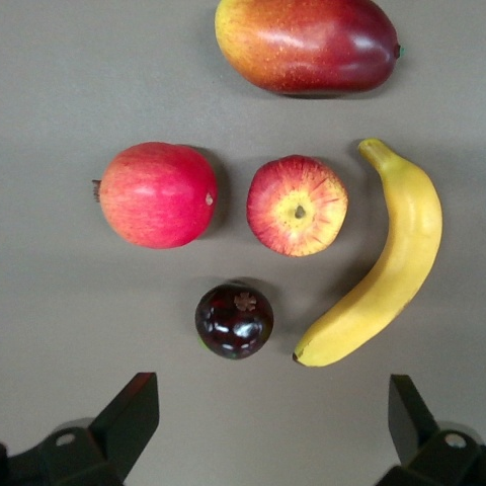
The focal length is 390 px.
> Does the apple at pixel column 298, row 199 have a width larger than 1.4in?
Yes.
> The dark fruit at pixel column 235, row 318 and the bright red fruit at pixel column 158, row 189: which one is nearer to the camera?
bright red fruit
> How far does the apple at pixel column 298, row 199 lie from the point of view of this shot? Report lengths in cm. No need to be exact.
26
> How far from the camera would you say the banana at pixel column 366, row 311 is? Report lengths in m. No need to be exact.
0.30
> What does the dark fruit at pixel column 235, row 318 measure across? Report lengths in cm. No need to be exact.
6
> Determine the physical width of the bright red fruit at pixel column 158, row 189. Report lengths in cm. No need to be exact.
8
